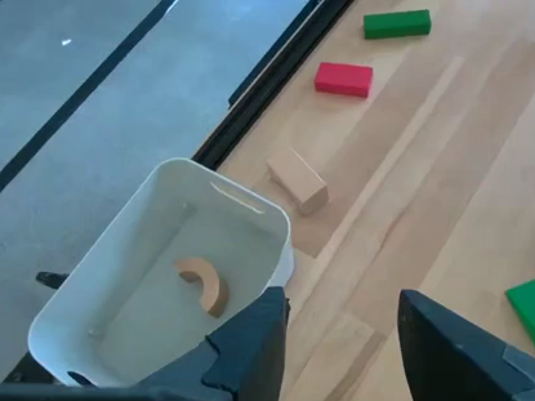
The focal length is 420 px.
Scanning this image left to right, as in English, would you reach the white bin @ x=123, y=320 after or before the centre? before
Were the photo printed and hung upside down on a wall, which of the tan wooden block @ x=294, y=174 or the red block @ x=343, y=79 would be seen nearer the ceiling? the tan wooden block
